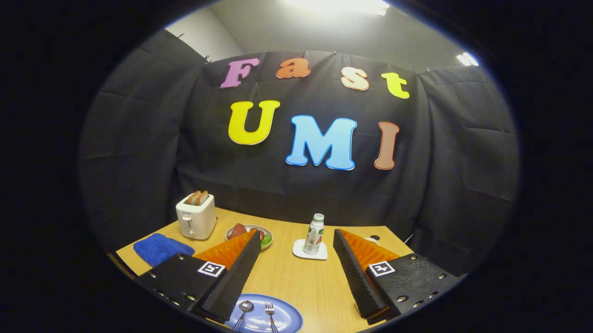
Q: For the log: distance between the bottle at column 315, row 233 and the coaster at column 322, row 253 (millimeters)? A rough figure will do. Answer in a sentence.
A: That's roughly 127 millimetres.
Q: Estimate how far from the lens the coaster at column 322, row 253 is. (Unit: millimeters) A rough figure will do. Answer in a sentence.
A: It's roughly 521 millimetres from the lens.
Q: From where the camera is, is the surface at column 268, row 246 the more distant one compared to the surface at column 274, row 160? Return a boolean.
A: False
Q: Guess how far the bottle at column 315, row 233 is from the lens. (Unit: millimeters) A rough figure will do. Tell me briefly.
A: Roughly 496 millimetres.
